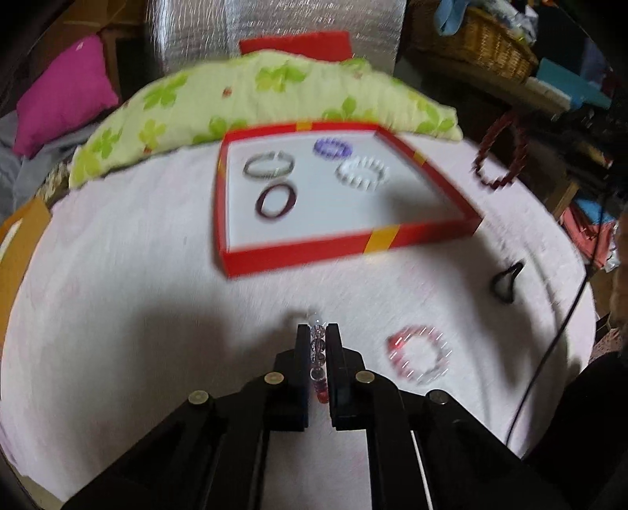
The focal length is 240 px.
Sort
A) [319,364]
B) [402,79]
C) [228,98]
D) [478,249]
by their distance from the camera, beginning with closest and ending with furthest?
1. [319,364]
2. [478,249]
3. [228,98]
4. [402,79]

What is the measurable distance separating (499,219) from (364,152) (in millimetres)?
230

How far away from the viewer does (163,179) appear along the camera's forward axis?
27.8cm

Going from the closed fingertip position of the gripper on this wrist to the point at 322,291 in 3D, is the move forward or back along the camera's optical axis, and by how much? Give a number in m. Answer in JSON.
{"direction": "forward", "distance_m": 0.053}

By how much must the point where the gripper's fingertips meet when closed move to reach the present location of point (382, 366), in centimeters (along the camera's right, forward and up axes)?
(4.7, 1.9, -3.1)

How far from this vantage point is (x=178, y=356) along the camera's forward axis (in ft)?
0.470

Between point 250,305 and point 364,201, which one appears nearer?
point 250,305

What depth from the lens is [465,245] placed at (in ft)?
0.738

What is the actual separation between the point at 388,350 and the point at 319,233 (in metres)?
0.117

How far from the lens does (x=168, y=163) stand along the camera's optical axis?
1.023ft

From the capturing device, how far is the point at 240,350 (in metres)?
0.152

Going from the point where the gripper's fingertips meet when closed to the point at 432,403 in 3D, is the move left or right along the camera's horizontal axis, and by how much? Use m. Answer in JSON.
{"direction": "right", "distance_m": 0.038}

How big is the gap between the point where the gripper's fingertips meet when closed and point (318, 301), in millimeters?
49

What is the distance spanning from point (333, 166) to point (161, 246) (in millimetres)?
224

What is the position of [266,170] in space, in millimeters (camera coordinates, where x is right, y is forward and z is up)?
(-58, 275, 121)

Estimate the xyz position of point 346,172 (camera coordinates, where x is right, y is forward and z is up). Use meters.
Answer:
(0.041, 0.281, 0.122)

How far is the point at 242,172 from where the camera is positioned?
0.895ft

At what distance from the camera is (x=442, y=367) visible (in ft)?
0.485

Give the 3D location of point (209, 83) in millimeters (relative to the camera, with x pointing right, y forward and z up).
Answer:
(-188, 309, 337)

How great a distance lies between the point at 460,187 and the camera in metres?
0.313

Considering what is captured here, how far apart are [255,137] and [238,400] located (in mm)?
371

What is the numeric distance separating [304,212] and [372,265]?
8.5 centimetres

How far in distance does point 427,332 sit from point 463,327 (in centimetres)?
3.8

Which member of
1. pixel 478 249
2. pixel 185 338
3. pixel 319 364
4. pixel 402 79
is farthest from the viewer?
pixel 402 79

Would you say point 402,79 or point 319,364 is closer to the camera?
point 319,364

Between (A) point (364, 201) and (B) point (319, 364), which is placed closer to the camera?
(B) point (319, 364)

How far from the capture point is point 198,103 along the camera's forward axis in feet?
1.008
